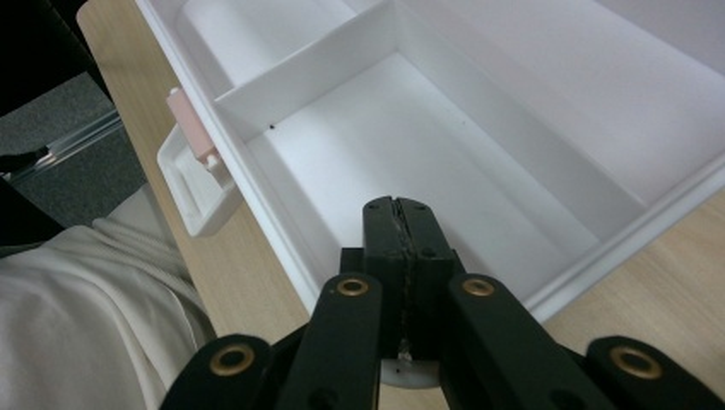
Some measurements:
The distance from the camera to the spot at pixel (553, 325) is 196 millimeters.
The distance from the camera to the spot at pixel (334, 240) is 114 millimeters.
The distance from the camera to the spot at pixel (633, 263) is 203 millimeters.
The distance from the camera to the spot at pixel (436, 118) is 134 millimeters.
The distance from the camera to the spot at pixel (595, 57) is 135 millimeters.
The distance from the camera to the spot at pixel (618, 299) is 196 millimeters.
